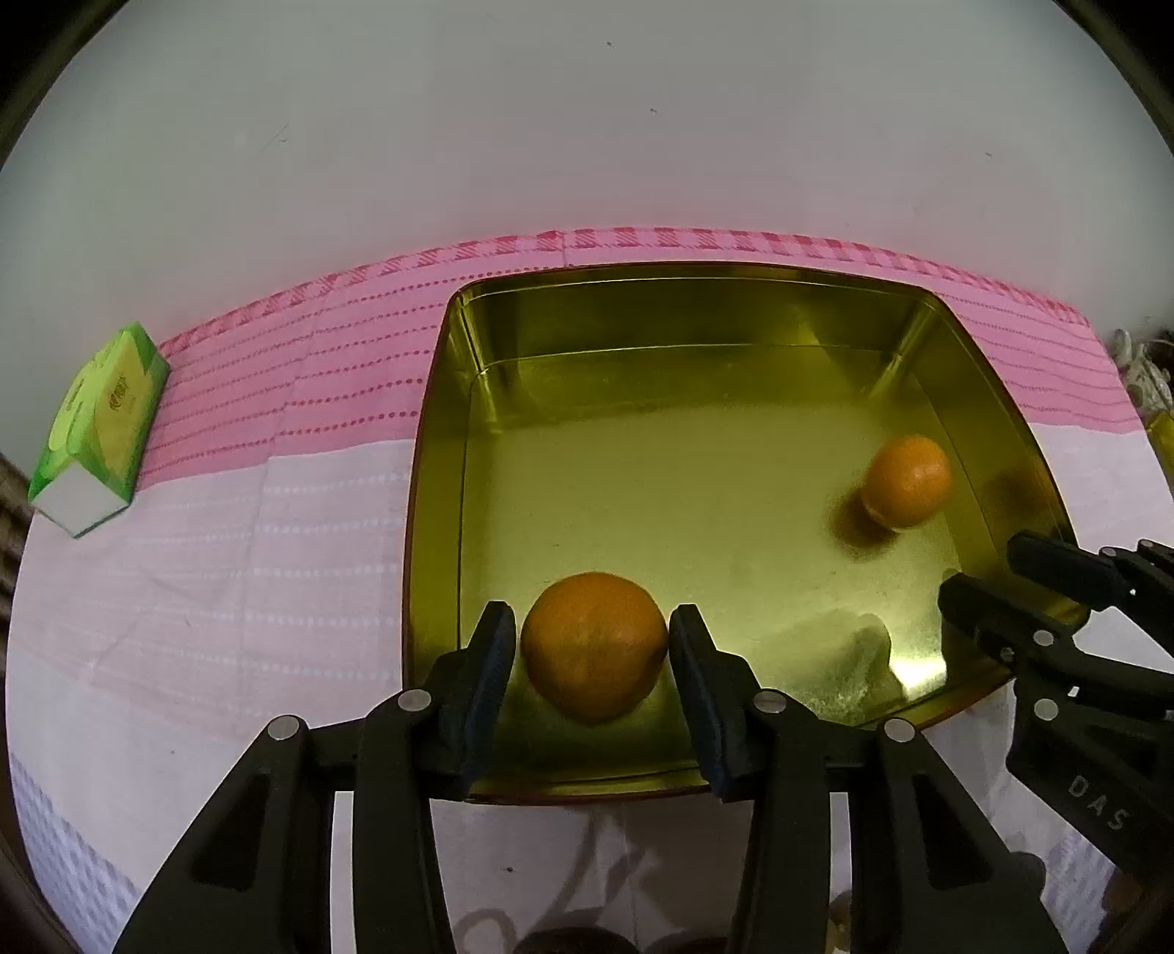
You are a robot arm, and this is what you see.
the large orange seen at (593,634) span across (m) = 0.040
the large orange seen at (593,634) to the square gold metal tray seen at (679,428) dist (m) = 0.104
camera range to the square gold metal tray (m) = 0.187
